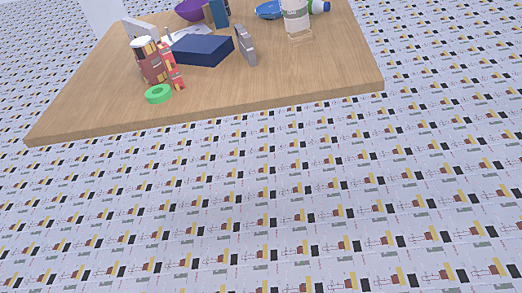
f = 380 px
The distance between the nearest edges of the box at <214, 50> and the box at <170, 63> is 94 mm.
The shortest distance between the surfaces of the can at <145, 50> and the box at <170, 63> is 52 mm.
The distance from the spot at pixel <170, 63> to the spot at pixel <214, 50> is 148 mm.
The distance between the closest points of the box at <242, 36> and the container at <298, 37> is 114 mm.
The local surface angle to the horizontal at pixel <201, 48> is 0 deg.
